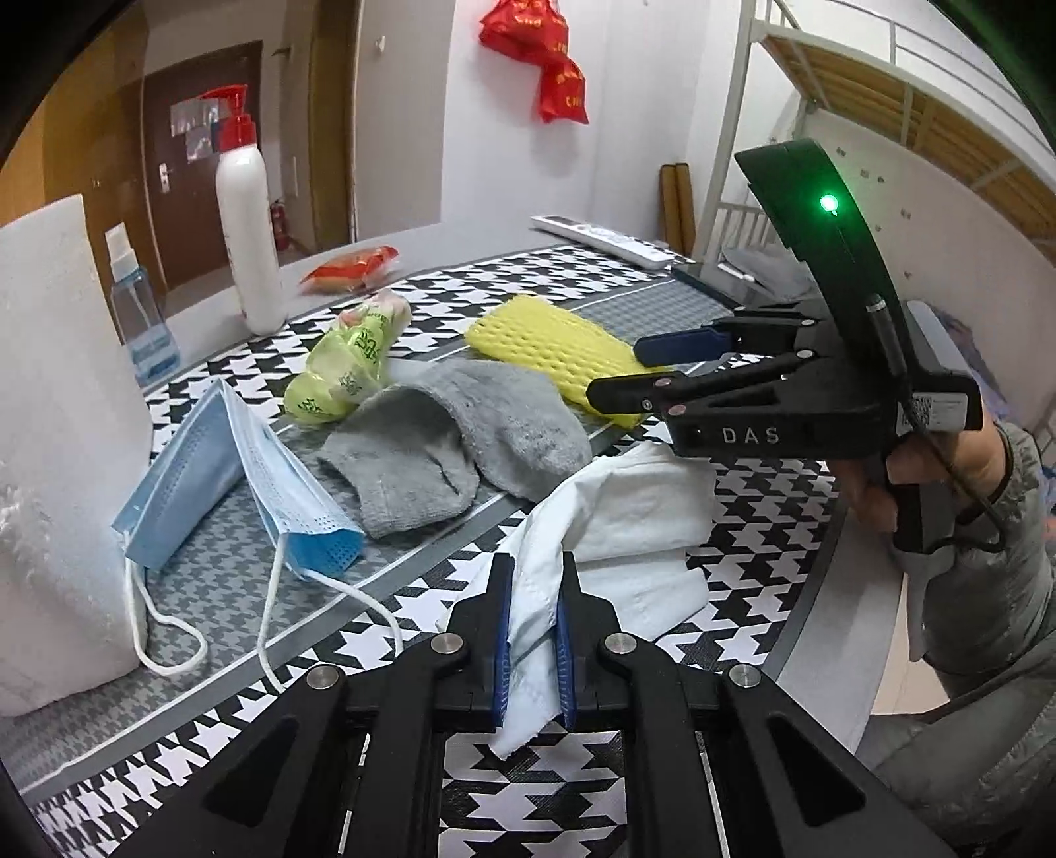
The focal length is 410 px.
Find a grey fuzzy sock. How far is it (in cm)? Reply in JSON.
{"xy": [401, 451], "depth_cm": 17.2}
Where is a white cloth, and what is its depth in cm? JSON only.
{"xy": [628, 517], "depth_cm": 13.3}
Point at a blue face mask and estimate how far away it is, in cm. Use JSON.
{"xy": [222, 442], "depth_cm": 14.0}
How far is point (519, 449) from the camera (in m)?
0.163
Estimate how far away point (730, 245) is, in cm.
138.1
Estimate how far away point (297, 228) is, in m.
2.350
